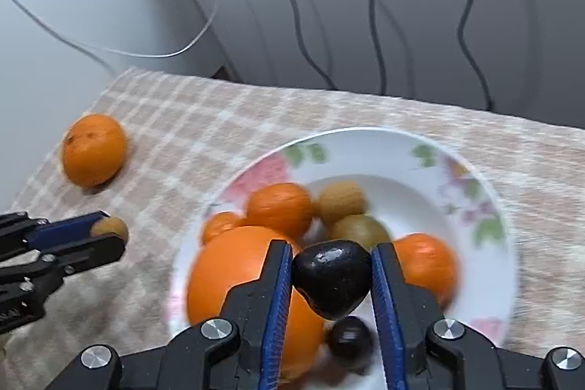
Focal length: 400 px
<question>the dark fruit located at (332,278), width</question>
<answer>Around 1.0 in, I'd say.</answer>
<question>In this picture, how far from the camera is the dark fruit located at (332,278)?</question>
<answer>4.5 in from the camera.</answer>
